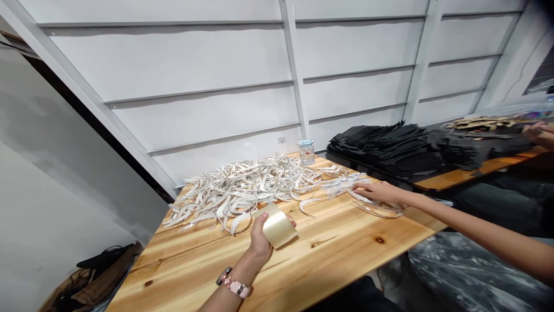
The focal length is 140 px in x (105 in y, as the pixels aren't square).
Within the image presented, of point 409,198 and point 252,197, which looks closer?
point 409,198

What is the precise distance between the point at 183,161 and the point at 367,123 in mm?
1310

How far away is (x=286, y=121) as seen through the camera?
85.2 centimetres

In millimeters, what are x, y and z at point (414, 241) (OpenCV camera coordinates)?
(287, 238, 286)

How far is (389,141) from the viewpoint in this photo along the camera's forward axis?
1.842ft

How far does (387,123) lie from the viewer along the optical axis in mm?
1101

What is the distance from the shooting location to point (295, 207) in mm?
439

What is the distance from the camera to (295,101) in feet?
2.67

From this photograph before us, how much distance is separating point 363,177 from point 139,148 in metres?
1.02

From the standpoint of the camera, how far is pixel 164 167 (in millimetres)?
761

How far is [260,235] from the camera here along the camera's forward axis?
10.41 inches

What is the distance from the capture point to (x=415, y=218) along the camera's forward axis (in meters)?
0.34

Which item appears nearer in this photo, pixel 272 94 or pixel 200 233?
pixel 200 233

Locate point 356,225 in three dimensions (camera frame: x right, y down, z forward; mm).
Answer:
(196, 232, 342)

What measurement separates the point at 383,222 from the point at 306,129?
0.70 m

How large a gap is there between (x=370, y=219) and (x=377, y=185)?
0.393 feet

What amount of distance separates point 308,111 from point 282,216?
76.6 centimetres

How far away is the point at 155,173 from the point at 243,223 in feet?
2.04

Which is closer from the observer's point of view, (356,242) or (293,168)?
(356,242)

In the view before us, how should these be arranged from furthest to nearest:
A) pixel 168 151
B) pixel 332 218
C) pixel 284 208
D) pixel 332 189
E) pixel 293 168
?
pixel 168 151
pixel 293 168
pixel 332 189
pixel 284 208
pixel 332 218

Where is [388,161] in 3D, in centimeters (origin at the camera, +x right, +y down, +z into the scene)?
(45.8, 3.0, 56.8)

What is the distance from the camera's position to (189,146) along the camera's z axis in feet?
2.47

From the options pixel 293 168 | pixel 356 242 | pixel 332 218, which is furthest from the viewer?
pixel 293 168
